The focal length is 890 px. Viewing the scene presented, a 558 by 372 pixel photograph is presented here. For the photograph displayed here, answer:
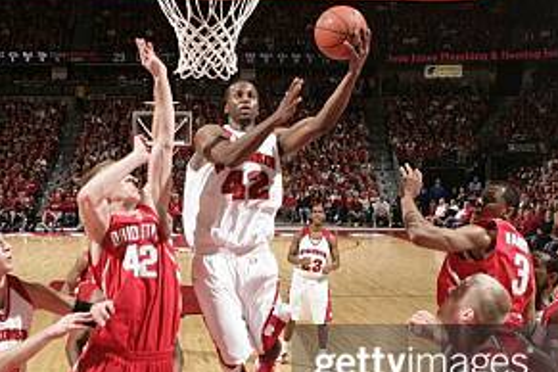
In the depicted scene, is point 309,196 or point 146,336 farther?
point 309,196

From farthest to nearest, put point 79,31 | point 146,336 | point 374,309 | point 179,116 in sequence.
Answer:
point 79,31 > point 179,116 > point 374,309 > point 146,336

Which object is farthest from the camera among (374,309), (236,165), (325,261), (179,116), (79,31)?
(79,31)

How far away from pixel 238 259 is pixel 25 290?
4.42ft

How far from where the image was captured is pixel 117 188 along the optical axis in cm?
410

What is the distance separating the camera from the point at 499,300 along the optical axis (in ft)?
10.8

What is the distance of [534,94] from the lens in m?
33.9

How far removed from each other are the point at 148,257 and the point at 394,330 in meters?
8.26

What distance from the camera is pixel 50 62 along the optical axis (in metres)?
32.0

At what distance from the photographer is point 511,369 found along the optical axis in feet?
11.1

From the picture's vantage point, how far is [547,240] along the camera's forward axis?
1908 cm

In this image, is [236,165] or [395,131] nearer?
[236,165]

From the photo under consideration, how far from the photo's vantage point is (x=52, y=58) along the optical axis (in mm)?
31964

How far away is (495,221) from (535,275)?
754 mm

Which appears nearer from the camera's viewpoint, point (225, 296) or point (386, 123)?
point (225, 296)

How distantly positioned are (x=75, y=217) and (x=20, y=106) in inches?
289

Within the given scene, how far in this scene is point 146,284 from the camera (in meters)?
4.08

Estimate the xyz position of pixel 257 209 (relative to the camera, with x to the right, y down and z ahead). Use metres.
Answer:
(-0.12, 0.13, 4.95)

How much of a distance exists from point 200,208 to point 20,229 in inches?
912

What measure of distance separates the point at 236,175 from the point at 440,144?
1141 inches

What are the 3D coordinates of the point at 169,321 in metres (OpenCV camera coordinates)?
(-0.51, 0.63, 4.12)

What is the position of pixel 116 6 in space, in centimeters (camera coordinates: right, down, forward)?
(-635, -696, 3475)

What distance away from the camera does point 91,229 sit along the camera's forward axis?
13.4ft
